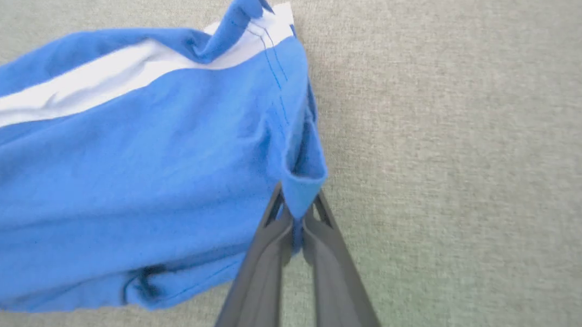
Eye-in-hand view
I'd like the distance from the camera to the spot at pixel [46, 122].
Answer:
6.4 in
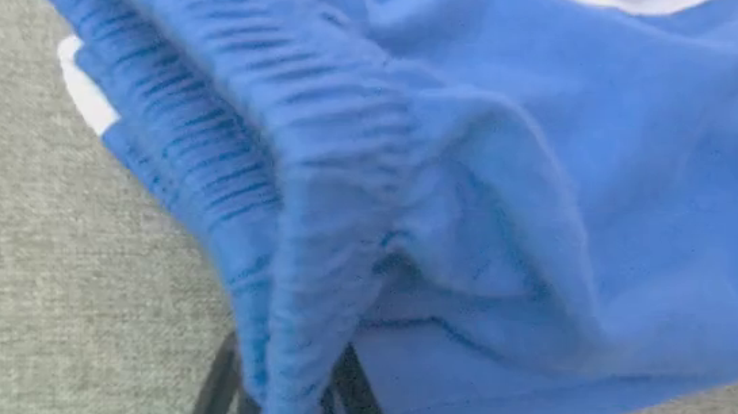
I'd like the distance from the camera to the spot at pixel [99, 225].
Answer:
4.7 in
